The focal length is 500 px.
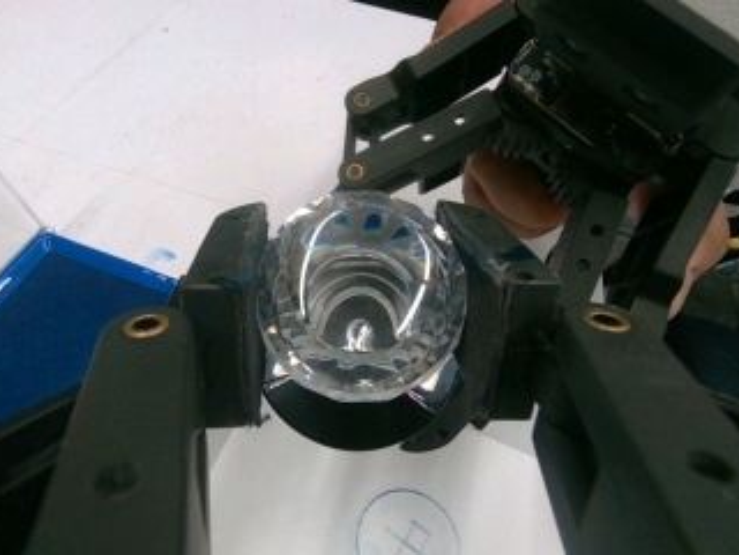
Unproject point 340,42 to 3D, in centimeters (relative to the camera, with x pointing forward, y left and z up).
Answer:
(40.5, 2.4, 19.0)

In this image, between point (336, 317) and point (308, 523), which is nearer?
point (336, 317)

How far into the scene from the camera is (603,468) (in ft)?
0.212

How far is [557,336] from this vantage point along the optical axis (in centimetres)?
8.2

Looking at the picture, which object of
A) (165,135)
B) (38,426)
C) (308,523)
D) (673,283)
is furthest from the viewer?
(165,135)

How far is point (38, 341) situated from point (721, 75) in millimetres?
232

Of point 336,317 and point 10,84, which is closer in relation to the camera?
point 336,317

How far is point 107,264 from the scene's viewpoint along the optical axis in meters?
0.218

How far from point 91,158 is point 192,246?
0.297 ft

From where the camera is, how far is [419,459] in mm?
209

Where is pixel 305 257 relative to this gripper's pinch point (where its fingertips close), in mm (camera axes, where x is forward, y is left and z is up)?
(-10, 8, -1)

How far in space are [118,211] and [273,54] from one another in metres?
0.190

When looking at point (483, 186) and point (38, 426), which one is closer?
point (38, 426)

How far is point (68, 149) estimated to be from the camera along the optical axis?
0.277m

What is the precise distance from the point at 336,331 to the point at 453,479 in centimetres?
13.8

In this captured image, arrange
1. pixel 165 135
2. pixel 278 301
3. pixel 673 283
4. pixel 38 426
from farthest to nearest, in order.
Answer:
pixel 165 135 → pixel 673 283 → pixel 278 301 → pixel 38 426

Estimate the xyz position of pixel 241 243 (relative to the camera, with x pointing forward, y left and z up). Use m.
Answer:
(0.092, 0.024, 0.006)

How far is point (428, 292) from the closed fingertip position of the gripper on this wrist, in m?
0.021

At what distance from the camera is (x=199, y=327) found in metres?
0.079

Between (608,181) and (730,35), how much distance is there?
0.055 meters

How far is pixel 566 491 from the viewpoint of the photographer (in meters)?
0.075

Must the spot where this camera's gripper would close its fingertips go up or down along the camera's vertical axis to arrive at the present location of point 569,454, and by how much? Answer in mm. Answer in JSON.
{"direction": "down", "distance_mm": 31}

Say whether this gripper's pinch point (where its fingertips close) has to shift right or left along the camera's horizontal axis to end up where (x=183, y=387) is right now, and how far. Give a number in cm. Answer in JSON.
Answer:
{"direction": "left", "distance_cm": 1.9}

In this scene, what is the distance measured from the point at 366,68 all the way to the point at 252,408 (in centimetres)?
35.3

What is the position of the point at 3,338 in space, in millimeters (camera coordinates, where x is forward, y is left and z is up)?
(187, 146, -24)

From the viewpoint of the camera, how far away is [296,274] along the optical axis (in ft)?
0.315

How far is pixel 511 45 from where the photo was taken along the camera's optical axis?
15.5 centimetres
